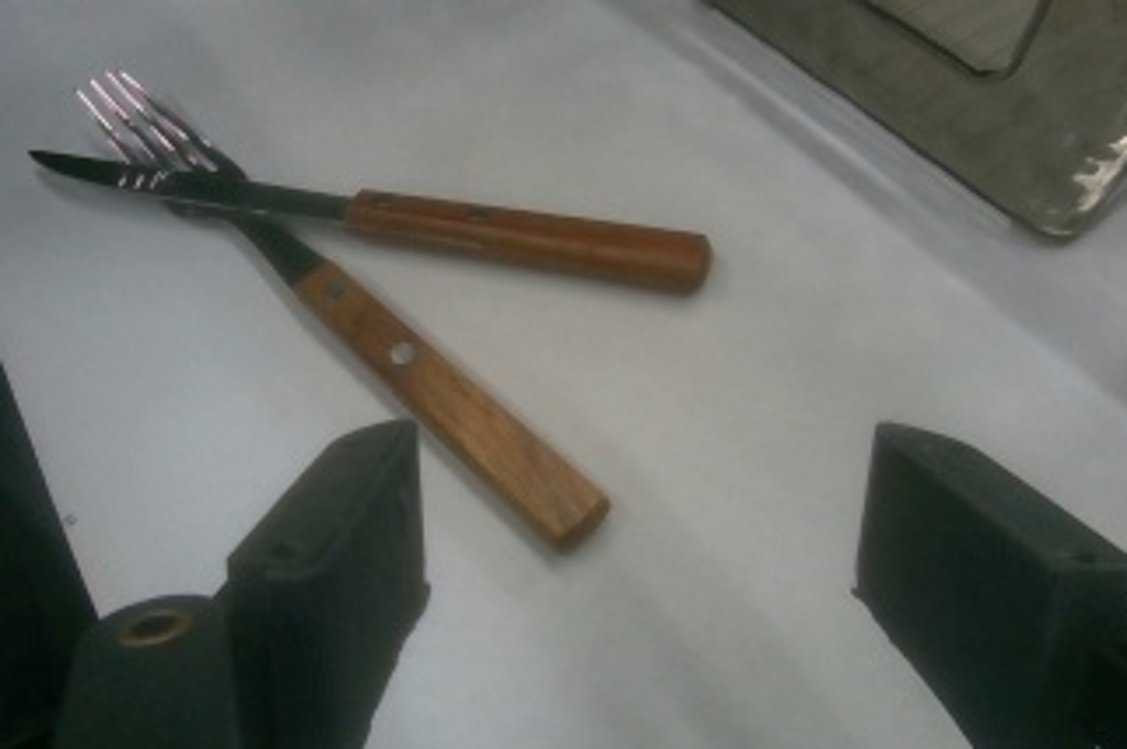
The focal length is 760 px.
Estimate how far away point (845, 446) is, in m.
0.177
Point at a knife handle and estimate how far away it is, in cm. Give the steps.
Pixel: (652, 257)
Edges: (347, 214), (707, 266)
Size in pixels = sqrt((707 - 347)**2 + (266 - 214)**2) = 364 px
Actual size ~ 9.7 cm
Distance = focal length * actual size / size in pixels = 760 * 9.7 / 364 = 20.3 cm
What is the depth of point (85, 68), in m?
0.254
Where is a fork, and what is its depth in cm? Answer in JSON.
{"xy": [533, 481], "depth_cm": 16.5}
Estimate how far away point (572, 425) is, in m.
0.183
